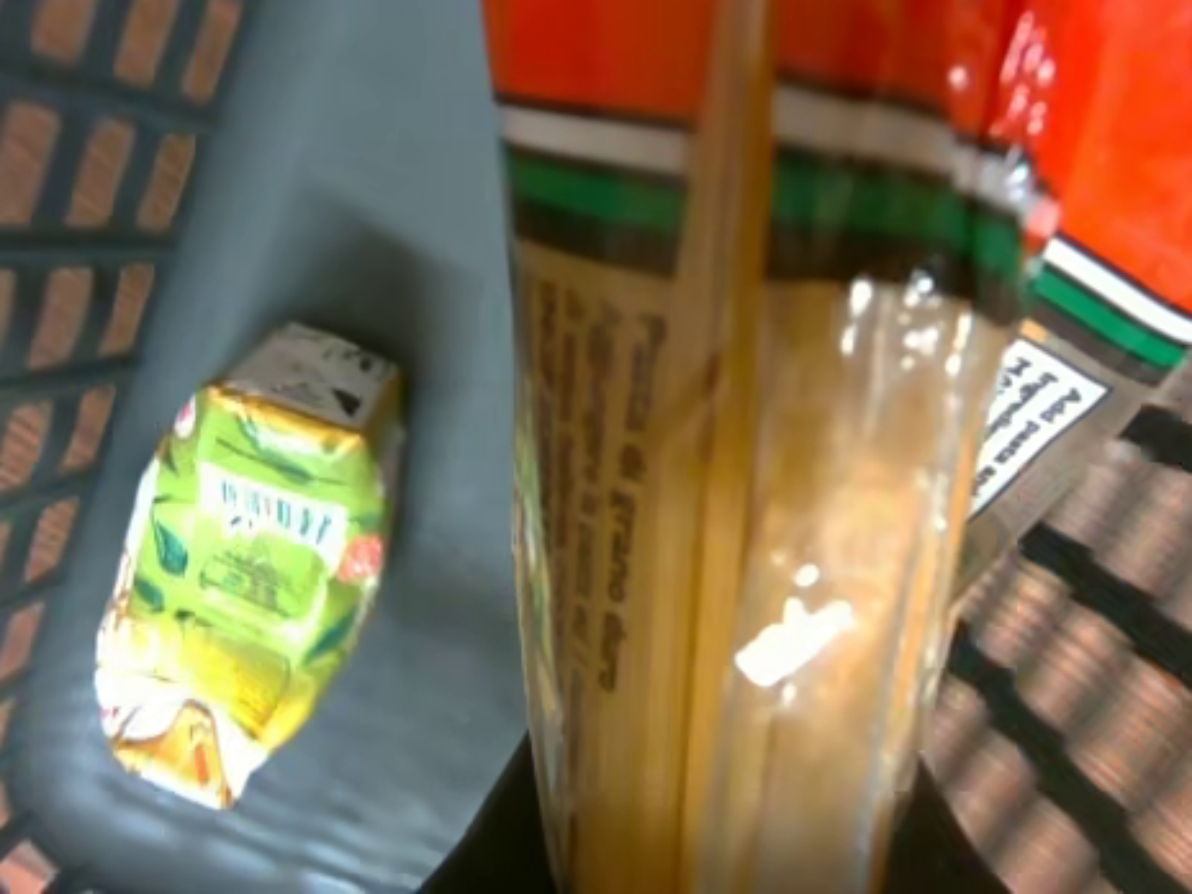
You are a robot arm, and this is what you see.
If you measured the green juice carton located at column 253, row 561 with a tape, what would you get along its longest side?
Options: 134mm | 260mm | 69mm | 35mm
134mm

